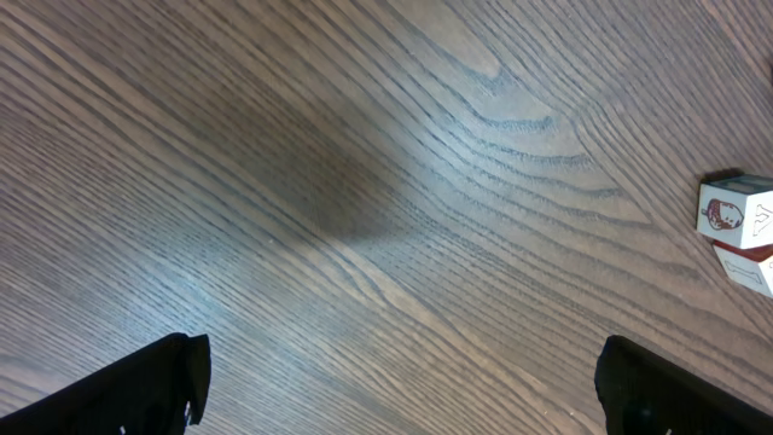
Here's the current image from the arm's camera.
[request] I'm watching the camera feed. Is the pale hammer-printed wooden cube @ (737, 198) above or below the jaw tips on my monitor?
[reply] above
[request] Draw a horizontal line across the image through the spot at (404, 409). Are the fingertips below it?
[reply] no
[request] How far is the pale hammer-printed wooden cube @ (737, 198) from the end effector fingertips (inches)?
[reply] 8.7 in
